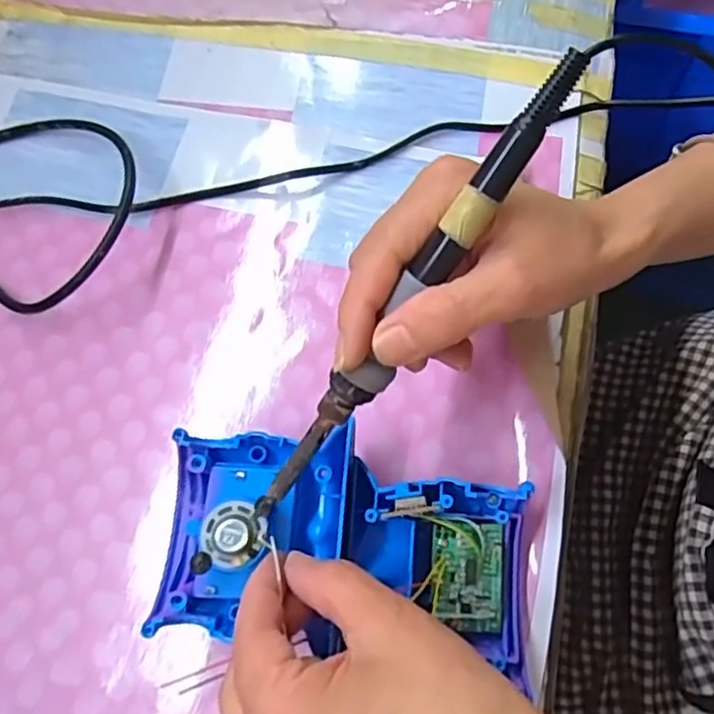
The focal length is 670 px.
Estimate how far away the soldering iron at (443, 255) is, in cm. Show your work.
Opposite edges: (583, 53), (267, 517)
Physical size across the line of sight ≈ 20.6 cm
Size in the image = √((583 − 267)² + (517 − 53)²) = 561 px
Depth = focal length × physical size ÷ size in the image = 670 × 20.6 ÷ 561 = 24.6 cm
